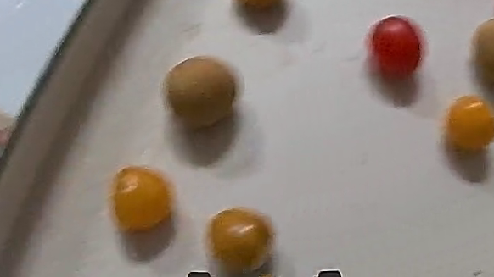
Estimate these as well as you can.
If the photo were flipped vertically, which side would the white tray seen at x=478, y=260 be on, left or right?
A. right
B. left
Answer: A
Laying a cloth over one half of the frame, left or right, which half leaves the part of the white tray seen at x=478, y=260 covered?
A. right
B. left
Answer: A
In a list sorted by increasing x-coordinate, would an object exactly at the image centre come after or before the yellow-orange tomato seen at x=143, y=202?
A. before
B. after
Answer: B
